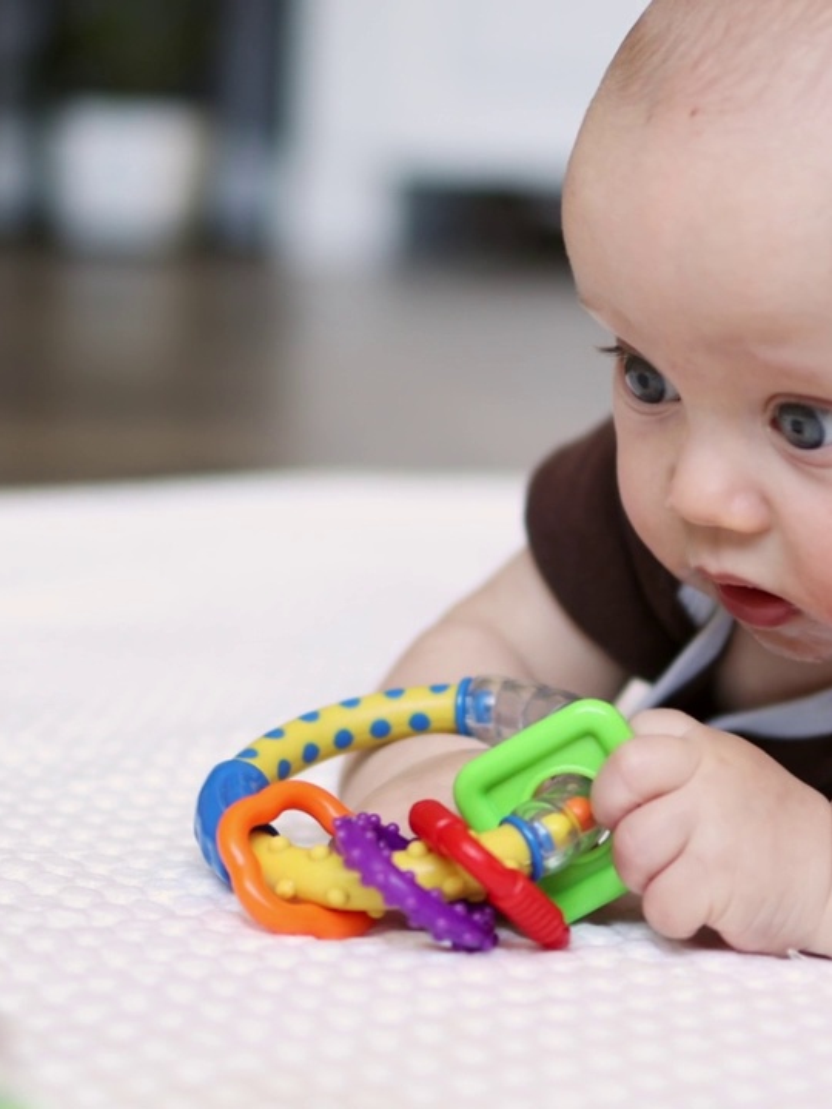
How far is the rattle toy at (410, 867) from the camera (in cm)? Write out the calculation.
Endpoints: (193, 826), (610, 834)
Physical span ~ 12.1 cm
Apparent span = sqrt((610 - 193)**2 + (834 - 826)**2) = 417 px
Focal length ~ 2090 px
Distance from the camera = focal length * physical span / apparent span = 2090 * 12.1 / 417 = 60.6 cm
